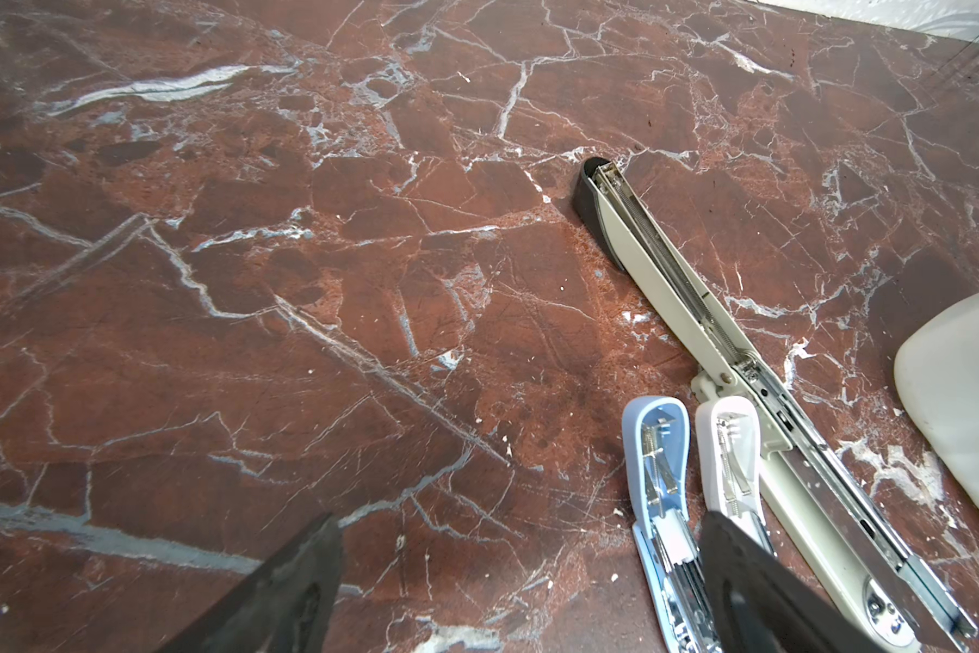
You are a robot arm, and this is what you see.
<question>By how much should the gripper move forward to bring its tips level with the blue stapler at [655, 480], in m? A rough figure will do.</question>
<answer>0.06m</answer>
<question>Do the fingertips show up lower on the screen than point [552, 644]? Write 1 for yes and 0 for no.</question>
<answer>0</answer>
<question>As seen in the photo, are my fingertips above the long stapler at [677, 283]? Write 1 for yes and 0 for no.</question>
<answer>0</answer>
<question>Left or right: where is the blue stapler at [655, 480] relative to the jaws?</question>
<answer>Right</answer>
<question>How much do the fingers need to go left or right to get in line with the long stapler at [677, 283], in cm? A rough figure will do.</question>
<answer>Right: 9cm</answer>
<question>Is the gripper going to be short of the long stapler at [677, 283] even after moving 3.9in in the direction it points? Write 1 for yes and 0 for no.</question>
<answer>1</answer>
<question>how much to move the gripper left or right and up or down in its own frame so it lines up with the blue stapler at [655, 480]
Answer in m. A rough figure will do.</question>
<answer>Right: 0.06m; down: 0.05m</answer>
